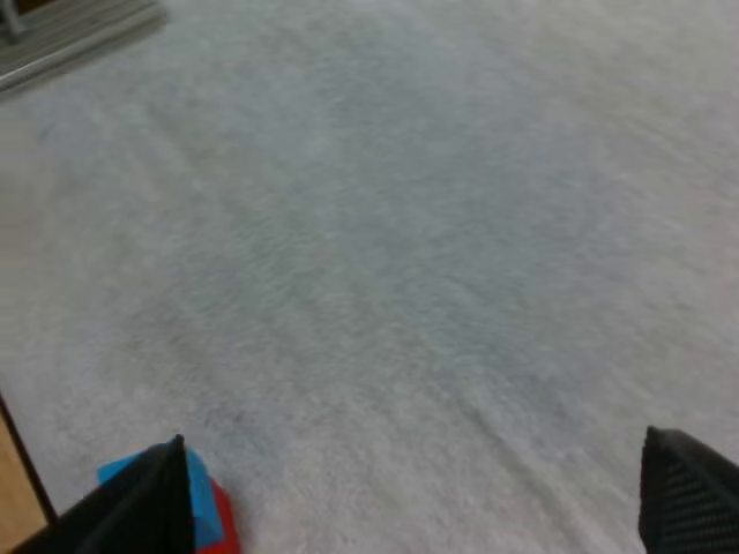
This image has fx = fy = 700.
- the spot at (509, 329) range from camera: 432 mm
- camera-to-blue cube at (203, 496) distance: 330 mm
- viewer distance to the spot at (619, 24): 585 mm
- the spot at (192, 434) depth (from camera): 412 mm
